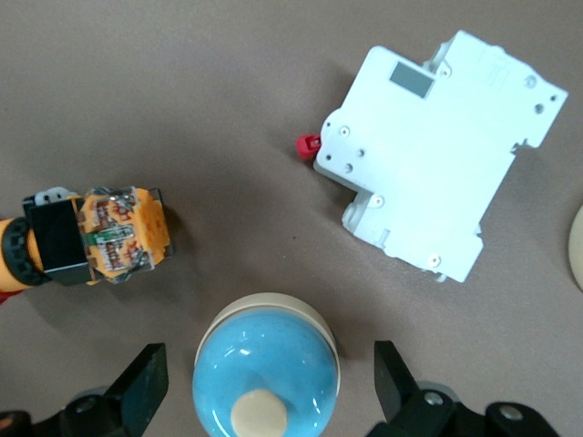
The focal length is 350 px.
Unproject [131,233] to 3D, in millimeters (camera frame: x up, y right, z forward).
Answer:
(-5, -60, 131)

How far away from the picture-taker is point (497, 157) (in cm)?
11.8

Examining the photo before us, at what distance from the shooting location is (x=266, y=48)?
150mm

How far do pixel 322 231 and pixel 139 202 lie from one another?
7.6 centimetres

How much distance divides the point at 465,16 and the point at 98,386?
233 mm

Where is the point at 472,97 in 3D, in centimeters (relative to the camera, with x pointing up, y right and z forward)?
(4.1, 6.0, 11.7)

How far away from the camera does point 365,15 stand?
0.148 meters

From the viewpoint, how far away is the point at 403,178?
120mm

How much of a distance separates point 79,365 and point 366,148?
162 millimetres

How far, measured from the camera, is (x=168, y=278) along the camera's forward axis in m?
0.159

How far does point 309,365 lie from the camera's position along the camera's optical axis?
0.428 ft

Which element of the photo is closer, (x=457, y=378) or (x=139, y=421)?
(x=139, y=421)

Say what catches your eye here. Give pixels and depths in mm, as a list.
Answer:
- blue bell (265, 371): 126 mm

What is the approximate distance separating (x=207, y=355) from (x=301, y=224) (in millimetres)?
65

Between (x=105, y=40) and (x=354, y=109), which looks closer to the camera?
(x=354, y=109)

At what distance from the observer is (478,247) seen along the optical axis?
12.1 centimetres

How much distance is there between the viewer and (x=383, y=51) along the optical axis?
11.6 centimetres
